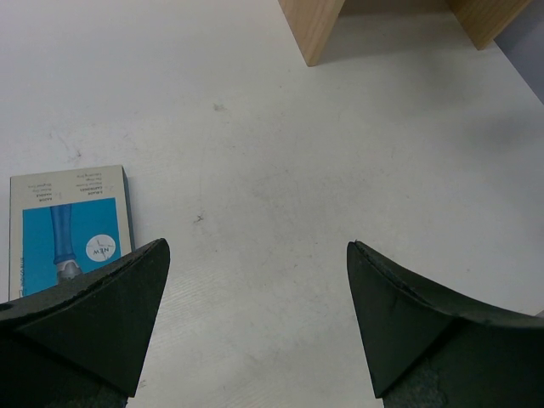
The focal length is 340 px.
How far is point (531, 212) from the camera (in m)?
0.537
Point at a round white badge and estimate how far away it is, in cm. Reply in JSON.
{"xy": [100, 246], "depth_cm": 34.3}
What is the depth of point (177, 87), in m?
0.476
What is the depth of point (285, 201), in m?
0.447
